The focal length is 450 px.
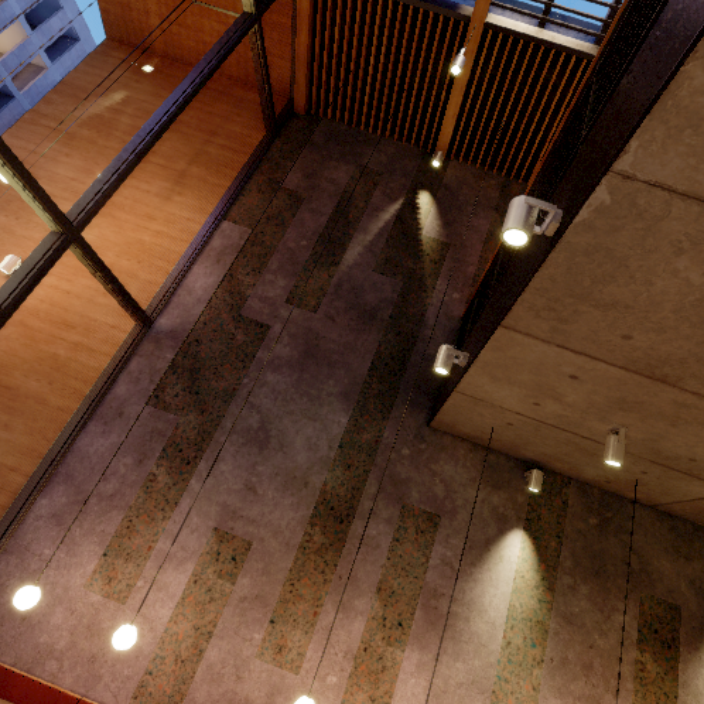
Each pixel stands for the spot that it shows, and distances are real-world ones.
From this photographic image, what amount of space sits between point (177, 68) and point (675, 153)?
30.9ft

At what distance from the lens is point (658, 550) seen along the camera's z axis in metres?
5.41

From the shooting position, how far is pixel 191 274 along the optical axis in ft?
22.4

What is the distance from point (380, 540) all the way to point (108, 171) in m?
5.07

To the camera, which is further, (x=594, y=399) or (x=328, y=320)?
(x=328, y=320)

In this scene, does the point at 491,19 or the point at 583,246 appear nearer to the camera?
the point at 583,246

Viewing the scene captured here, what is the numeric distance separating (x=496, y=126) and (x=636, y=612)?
731 centimetres

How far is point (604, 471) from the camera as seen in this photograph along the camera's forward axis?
506 centimetres

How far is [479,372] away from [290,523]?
9.92ft

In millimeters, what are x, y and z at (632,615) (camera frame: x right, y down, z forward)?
(3288, 3070, 5142)

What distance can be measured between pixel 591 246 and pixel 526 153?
20.7ft

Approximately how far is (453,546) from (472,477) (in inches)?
33.7

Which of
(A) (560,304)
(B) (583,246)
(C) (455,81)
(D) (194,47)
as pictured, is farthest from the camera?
(D) (194,47)

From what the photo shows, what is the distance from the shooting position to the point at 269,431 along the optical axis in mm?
5934

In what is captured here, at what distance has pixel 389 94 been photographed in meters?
7.66

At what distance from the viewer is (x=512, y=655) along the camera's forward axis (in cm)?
500

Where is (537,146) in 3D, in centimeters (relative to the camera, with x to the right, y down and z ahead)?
(321, -354, 737)

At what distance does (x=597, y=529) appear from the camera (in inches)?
217

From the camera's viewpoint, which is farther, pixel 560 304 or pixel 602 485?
pixel 602 485

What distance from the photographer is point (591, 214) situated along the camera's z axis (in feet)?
6.75

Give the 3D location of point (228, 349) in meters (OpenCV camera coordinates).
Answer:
(-1.66, -0.04, 6.37)

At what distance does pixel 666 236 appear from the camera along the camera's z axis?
2.00 metres

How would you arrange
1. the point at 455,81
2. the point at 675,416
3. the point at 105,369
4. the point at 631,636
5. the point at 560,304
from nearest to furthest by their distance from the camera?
the point at 560,304
the point at 675,416
the point at 631,636
the point at 105,369
the point at 455,81
